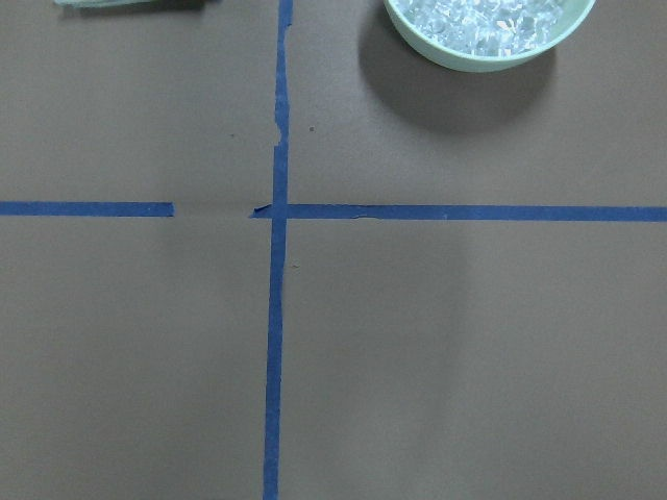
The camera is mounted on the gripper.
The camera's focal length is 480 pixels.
What depth would a depth sensor at the camera report for point 417,461?
=> 31.1 cm
distance camera point 442,92
=> 33.0 cm
depth from camera for point 48,292
=> 32.4 cm
Point 442,92 is how far from point 48,292?
=> 30.0 cm
Looking at this photo, what's the depth of point 514,315?
=> 31.8 cm
Q: distance between point 408,89 and point 417,461?
=> 24.8 cm
From this vantage point, how far off is point 528,310?
=> 31.8 cm
